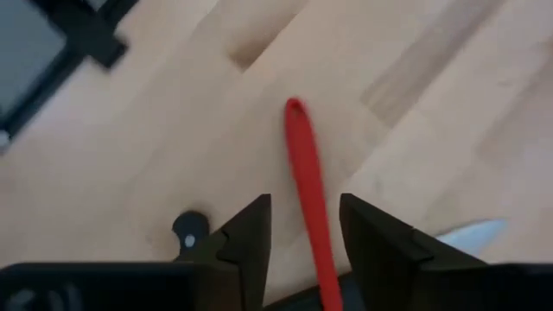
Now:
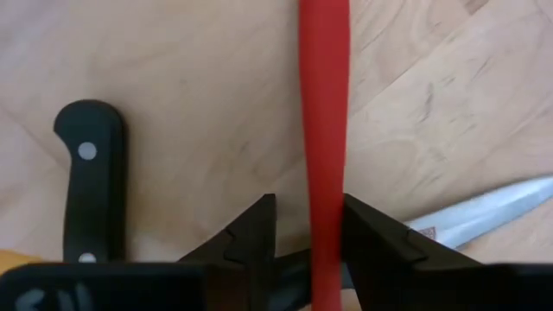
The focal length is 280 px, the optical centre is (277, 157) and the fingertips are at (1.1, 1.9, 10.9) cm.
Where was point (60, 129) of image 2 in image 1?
[176, 228]
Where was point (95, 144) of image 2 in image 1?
[194, 236]
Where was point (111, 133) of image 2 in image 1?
[202, 228]
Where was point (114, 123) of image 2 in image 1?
[203, 223]
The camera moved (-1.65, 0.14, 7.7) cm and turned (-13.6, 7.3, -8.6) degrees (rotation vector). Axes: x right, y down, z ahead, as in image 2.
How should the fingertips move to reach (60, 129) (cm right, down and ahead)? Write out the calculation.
Match in image 1: (176, 228)
Lens distortion: small
With the camera's turn undone = (176, 228) rotated by (13.6, -7.3, 8.6) degrees = (132, 143)
Disparity in x = 132 - 60 = 72 px
Pixels from centre = 132 - 277 = -145 px
Depth = (focal length × move right - pixels from centre × move ahead) / disparity = (280 × (-1.65) - (-145) × 7.7) / 72 = (-462 - (-1116.5)) / 72 = 654.5 / 72 = 9.1 cm
Right of the camera = (x - centre x) × depth / focal length = (60 - 277) × 9.1 / 280 = -7.1 cm
Down from the camera = (y - centre y) × depth / focal length = (129 - 157) × 9.1 / 280 = -0.9 cm
Offset = (right, down, depth) - fingertips = (-7.1, -0.9, 9.1) - (1.1, 1.9, 10.9) = (-8.2, -2.8, -1.8) cm
Between the fingers? no
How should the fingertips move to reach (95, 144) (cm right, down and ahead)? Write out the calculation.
Match in image 1: (194, 236)
Lens distortion: small
With the camera's turn undone = (194, 236) rotated by (13.6, -7.3, 8.6) degrees = (151, 154)
Disparity in x = 151 - 95 = 56 px
Pixels from centre = 151 - 277 = -126 px
Depth = (focal length × move right - pixels from centre × move ahead) / disparity = (280 × (-1.65) - (-126) × 7.7) / 56 = (-462 - (-970.2)) / 56 = 508.2 / 56 = 9.1 cm
Right of the camera = (x - centre x) × depth / focal length = (95 - 277) × 9.1 / 280 = -5.9 cm
Down from the camera = (y - centre y) × depth / focal length = (144 - 157) × 9.1 / 280 = -0.4 cm
Offset = (right, down, depth) - fingertips = (-5.9, -0.4, 9.1) - (1.1, 1.9, 10.9) = (-7.0, -2.3, -1.8) cm
Between the fingers? no
